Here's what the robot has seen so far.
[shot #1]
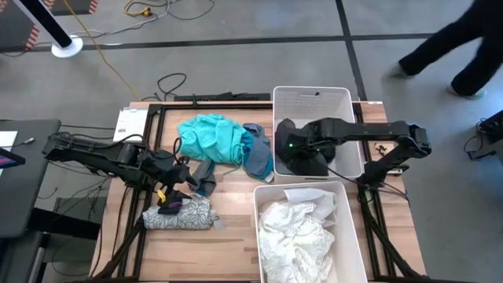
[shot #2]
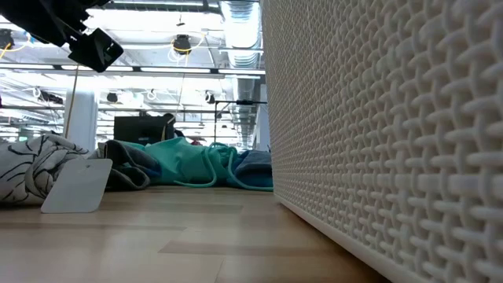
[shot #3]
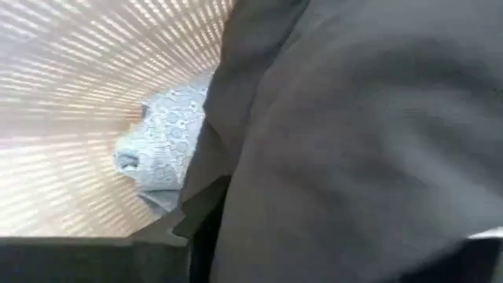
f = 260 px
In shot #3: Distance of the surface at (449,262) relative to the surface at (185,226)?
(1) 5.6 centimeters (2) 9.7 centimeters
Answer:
1
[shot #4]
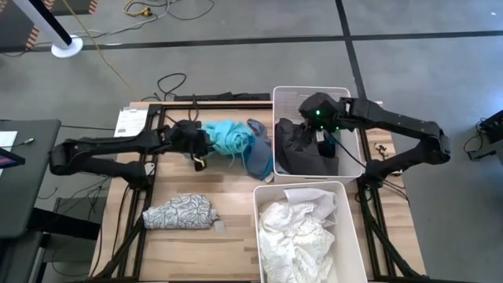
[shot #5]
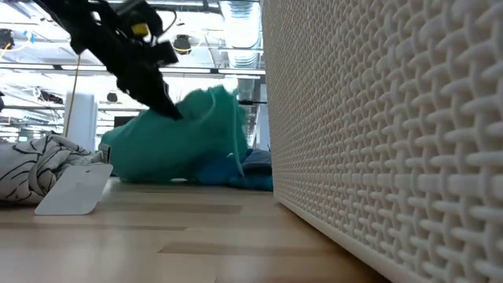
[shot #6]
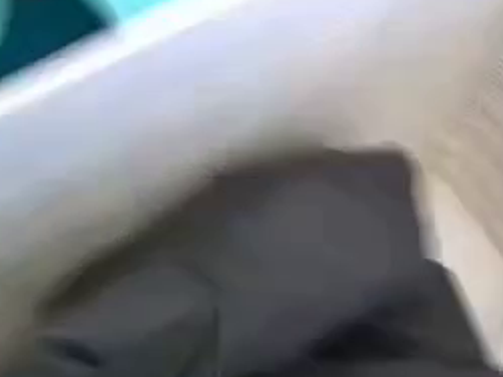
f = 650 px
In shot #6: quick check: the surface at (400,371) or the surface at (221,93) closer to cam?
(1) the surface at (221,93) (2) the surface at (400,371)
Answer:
1
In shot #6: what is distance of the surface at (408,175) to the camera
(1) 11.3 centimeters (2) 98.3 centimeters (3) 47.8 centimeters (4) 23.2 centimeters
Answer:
4
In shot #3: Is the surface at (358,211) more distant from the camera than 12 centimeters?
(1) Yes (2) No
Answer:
2
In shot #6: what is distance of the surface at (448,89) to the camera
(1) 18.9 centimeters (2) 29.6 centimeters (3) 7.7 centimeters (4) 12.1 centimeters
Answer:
2
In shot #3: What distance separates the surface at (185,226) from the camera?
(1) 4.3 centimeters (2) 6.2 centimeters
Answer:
2
